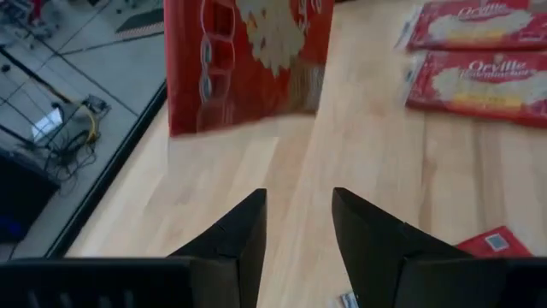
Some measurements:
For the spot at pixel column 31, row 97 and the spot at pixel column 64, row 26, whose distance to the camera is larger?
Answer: spot at pixel column 64, row 26
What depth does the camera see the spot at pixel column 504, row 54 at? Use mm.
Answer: 337
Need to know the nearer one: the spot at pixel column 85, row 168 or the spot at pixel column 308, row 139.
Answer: spot at pixel column 308, row 139
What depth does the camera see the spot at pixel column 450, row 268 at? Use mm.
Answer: 46
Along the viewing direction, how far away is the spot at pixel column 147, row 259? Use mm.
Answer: 36
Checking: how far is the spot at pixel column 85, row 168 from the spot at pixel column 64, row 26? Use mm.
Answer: 3477
